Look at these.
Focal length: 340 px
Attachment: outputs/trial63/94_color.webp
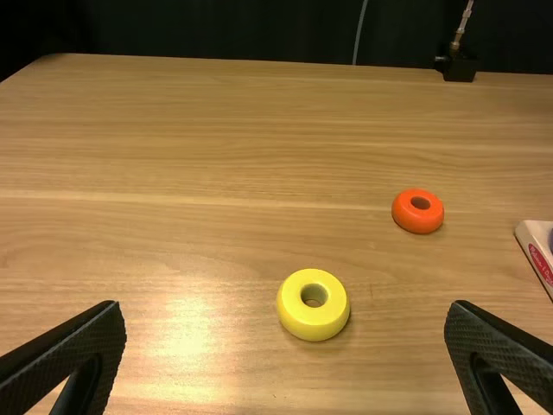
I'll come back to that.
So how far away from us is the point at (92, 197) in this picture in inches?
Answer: 12.3 in.
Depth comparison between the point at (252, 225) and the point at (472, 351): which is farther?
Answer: The point at (252, 225).
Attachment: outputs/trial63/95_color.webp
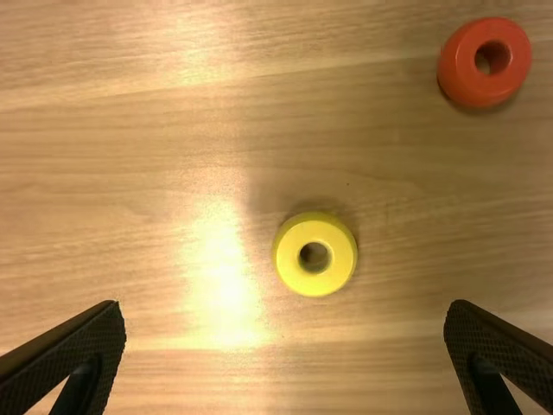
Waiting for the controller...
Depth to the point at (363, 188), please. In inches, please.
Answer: 7.9 in.
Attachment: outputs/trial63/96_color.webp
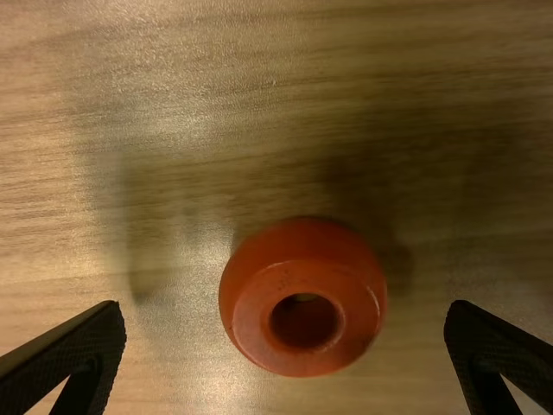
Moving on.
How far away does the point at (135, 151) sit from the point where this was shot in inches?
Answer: 3.3 in.
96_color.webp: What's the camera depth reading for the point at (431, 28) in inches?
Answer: 2.9 in.
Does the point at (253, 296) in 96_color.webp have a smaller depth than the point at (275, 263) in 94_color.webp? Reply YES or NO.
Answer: YES.
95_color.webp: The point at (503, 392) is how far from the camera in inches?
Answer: 2.5 in.
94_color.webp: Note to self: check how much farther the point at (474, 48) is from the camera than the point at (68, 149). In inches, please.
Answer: 7.6 in.
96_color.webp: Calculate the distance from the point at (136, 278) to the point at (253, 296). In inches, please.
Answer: 1.6 in.
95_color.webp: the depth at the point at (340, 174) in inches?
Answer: 7.8 in.
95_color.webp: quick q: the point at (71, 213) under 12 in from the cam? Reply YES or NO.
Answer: YES.
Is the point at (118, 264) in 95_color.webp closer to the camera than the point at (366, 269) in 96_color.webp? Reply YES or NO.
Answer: NO.
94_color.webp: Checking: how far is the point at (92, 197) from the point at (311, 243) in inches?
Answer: 8.2 in.
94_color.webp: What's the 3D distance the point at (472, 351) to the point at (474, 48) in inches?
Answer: 25.3 in.
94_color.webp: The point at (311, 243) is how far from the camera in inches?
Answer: 11.0 in.
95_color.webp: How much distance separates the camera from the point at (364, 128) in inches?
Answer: 7.7 in.
